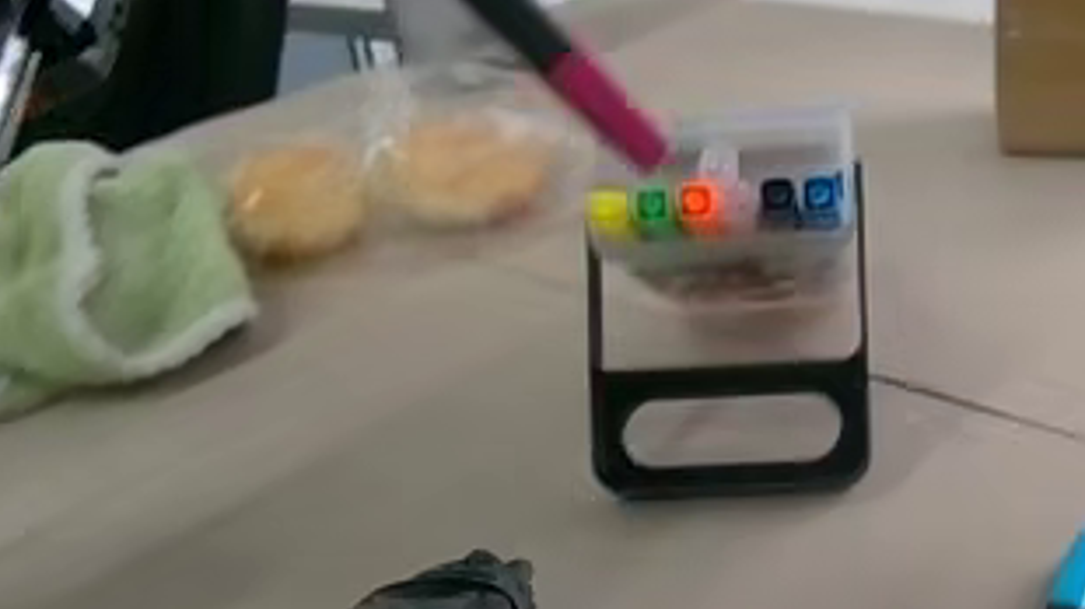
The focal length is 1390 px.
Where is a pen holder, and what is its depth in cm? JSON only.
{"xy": [726, 292], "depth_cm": 43.5}
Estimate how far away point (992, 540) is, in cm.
36.4
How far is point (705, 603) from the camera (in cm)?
35.2
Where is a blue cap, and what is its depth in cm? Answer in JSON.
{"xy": [1083, 572], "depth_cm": 33.7}
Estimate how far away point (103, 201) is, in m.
0.484
